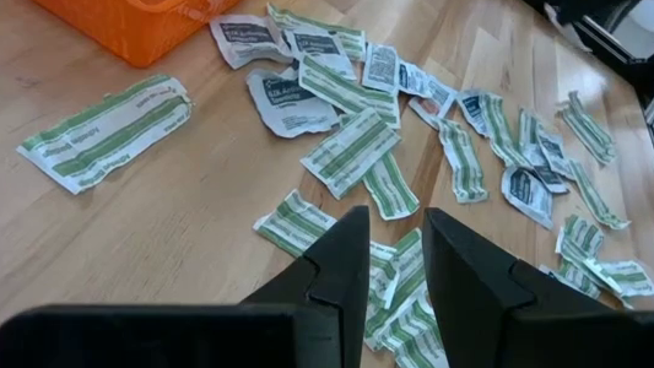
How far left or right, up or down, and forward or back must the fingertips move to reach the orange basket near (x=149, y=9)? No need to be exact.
Left 110 mm, up 59 mm, forward 103 mm

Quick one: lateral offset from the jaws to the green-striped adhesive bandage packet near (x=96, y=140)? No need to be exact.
Left 143 mm

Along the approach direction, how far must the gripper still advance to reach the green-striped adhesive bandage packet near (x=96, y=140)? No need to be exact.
93 mm

